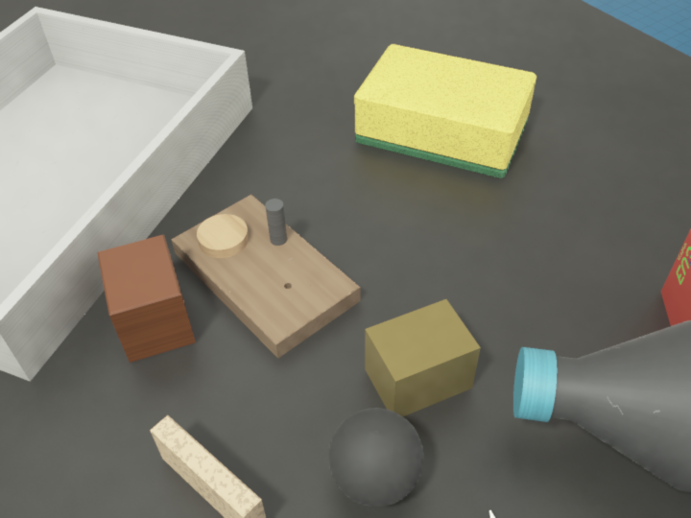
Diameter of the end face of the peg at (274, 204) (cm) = 1.0 centimeters
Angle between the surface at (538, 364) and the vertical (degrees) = 89°
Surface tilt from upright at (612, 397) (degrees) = 45°
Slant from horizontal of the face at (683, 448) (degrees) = 68°
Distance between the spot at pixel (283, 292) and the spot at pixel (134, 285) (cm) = 7.5 centimeters
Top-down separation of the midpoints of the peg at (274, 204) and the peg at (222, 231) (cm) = 3.1 centimeters
